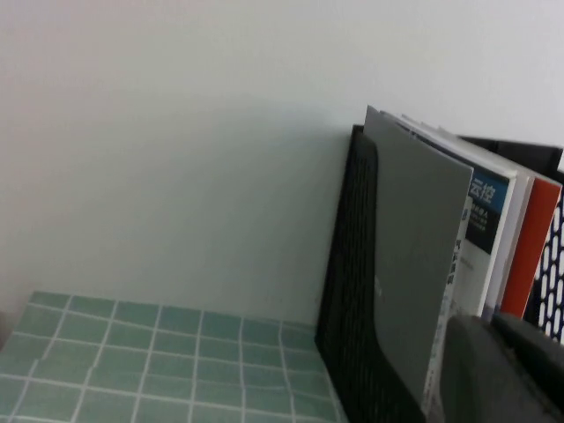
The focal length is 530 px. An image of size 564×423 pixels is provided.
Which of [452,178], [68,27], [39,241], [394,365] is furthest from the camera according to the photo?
[39,241]

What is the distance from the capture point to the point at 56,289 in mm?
623

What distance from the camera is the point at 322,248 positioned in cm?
65.0

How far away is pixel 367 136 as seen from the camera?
53.8cm

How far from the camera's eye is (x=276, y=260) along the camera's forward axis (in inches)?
25.53

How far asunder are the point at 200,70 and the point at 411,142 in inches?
9.70

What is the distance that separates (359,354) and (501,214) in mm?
241

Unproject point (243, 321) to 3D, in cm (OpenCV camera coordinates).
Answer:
(-5.0, 12.8, 66.2)

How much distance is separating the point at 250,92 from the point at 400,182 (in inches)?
8.22

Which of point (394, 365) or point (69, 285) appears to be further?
point (69, 285)

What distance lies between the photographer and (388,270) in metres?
0.471

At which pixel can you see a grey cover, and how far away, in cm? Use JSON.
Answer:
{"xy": [414, 265], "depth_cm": 42.5}

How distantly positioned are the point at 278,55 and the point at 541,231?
1.071ft

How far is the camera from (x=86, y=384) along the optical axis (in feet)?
1.632

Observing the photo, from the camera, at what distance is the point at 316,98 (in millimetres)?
585

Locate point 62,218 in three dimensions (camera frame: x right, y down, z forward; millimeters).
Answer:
(-244, 1, 595)

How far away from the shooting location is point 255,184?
61.1 cm

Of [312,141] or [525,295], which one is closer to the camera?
[525,295]
